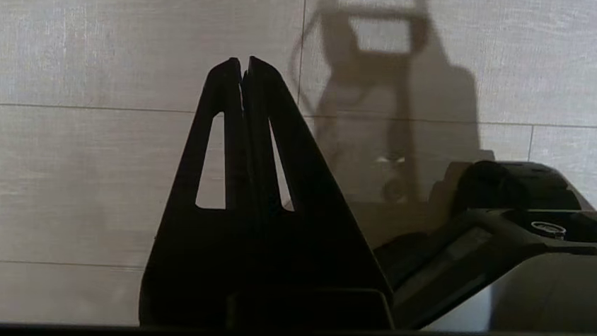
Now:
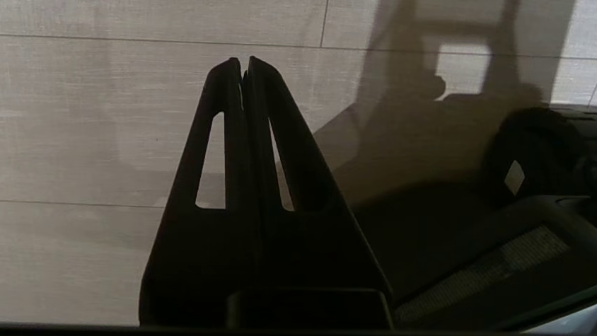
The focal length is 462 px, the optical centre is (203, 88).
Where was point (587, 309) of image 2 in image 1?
[501, 277]
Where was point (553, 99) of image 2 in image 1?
[497, 158]
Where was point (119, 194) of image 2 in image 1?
[125, 253]
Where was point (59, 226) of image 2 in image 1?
[66, 288]
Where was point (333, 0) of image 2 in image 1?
[304, 76]
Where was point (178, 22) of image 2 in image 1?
[180, 94]
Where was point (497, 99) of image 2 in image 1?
[450, 159]
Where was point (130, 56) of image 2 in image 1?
[140, 123]
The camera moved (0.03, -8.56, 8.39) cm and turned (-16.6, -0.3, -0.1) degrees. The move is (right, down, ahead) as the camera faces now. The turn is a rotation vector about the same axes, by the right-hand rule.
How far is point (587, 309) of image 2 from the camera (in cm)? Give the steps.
In image 1: (501, 277)
Lens distortion: small
Without the rotation = (501, 277) rotated by (16.6, 0.3, 0.1) degrees = (483, 135)
Shift in y = 135 - 309 = -174 px
Pixels from centre = 135 - 88 = 47 px
Depth = (focal length · move down - pixels from centre · move ahead) / shift = (462 · (-8.56) - 47 · 8.39) / (-174) = (-3954.72 - 394.33) / (-174) = -4349.05 / (-174) = 25.0 cm
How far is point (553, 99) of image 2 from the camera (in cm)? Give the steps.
In image 1: (497, 158)
Lens distortion: small
Without the rotation = (497, 158) rotated by (16.6, 0.3, 0.1) degrees = (500, 24)
Shift in y = 24 - 99 = -75 px
Pixels from centre = 24 - 88 = -64 px
Depth = (focal length · move down - pixels from centre · move ahead) / shift = (462 · (-8.56) - (-64) · 8.39) / (-75) = (-3954.72 - (-536.96)) / (-75) = -3417.76 / (-75) = 45.6 cm
